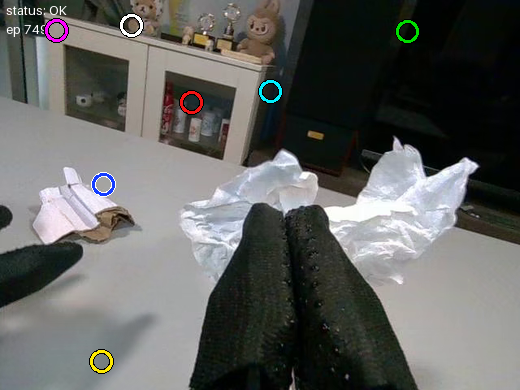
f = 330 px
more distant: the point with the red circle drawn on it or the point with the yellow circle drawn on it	The point with the red circle drawn on it
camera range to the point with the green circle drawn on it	1.02 m
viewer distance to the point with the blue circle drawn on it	0.51 m
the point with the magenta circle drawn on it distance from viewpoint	1.07 m
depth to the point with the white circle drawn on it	1.29 m
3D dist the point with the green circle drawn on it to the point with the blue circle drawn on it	1.00 m
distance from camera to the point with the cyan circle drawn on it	1.24 m
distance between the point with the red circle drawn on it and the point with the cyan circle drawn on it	0.30 m
